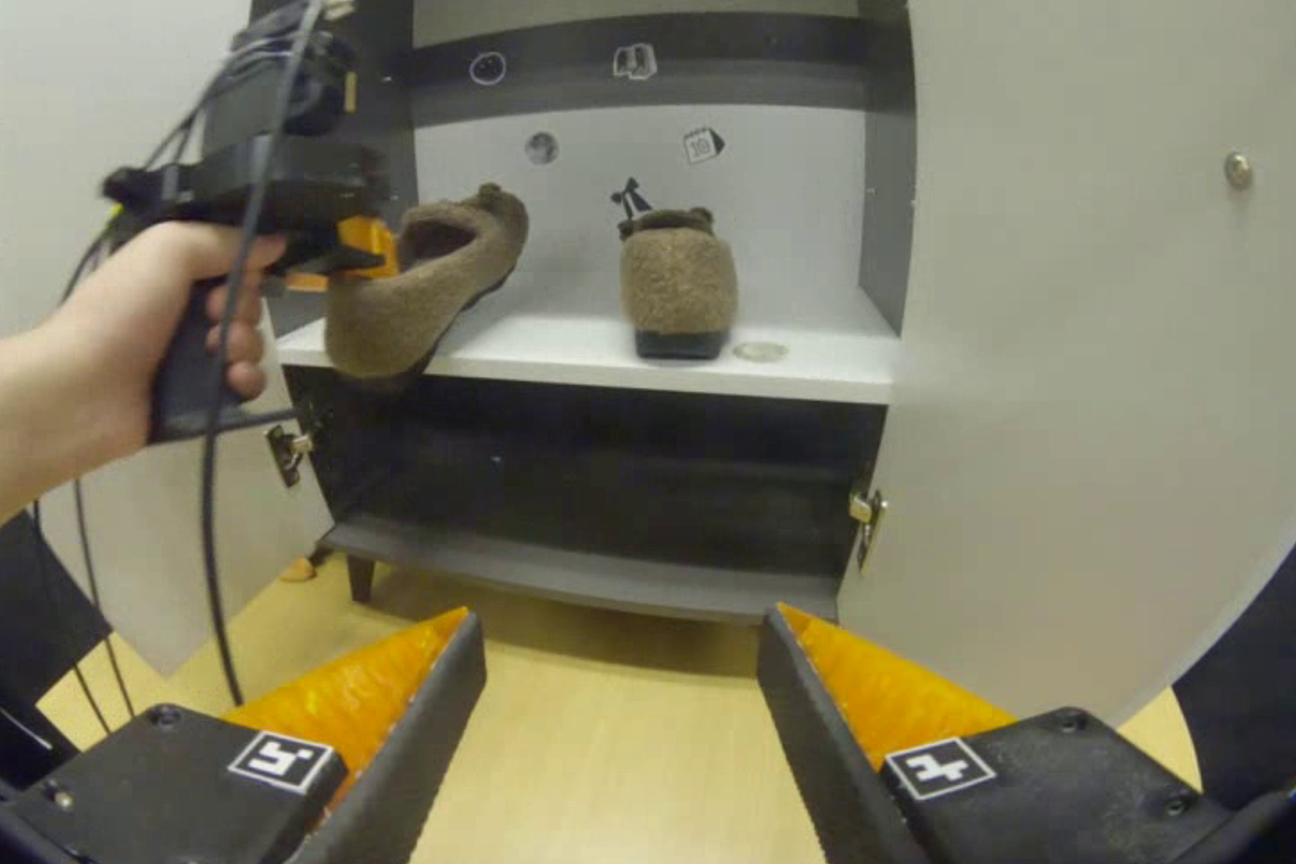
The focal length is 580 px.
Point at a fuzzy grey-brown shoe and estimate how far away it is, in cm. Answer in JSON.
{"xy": [679, 272], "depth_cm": 32.5}
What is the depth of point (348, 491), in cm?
49.2
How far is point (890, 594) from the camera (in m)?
0.263
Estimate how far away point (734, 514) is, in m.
0.473
